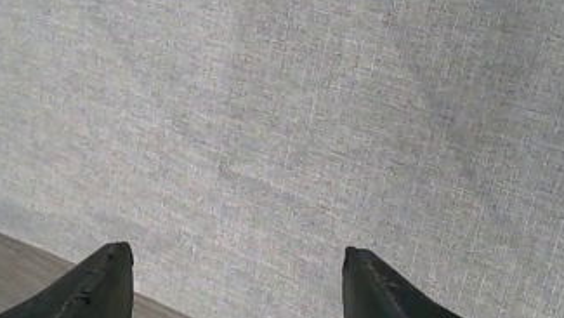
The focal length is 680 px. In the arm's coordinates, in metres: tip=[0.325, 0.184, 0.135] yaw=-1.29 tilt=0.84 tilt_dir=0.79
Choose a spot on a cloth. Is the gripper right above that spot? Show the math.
Cloth: pixel (247, 18)
Going straight down, the gripper lands at: (395, 180)
Gap right in the picture ≈ -0.061 m
Gap up in the picture ≈ 0.059 m
Picture right, in the arm's axes = (cos(yaw), sin(yaw)) = (cos(-1.29), sin(-1.29)) = (0.277, -0.961)
Picture up, in the arm's axes = (-sin(yaw), cos(yaw)) = (0.961, 0.277)
Move = gap right × picture right + gap up × picture up = -0.061 × (0.277, -0.961) + 0.059 × (0.961, 0.277) = (0.040, 0.075) m
Goal = tip + move = (0.325, 0.184) + (0.040, 0.075) = (0.365, 0.259) m
Distance to move = √(0.040² + 0.075²) = 0.085 m
Lined up (within 0.02 m)? 0.085 ≥ 0.02, so no
